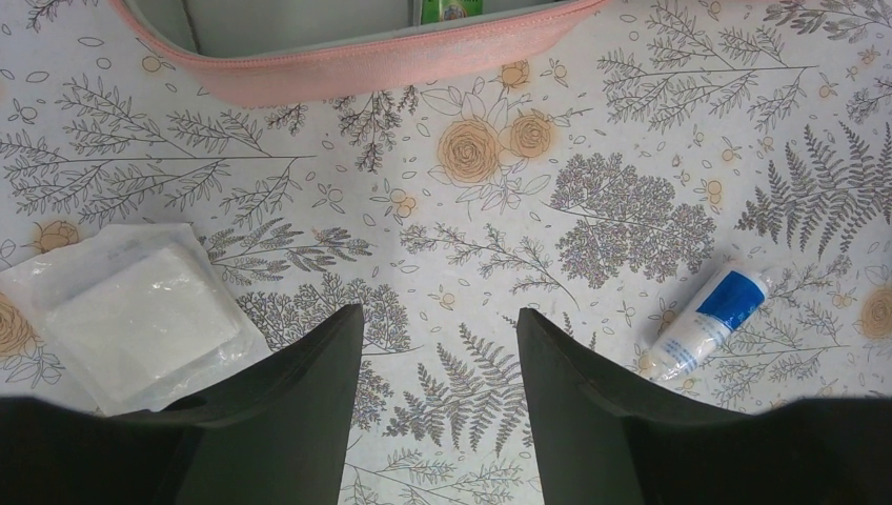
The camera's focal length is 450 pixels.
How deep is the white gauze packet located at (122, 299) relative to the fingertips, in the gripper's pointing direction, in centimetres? 5.4
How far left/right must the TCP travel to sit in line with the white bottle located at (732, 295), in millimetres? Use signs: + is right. 192
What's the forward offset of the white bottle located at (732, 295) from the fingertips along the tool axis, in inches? 3.6
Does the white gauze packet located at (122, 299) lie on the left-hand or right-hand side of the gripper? left
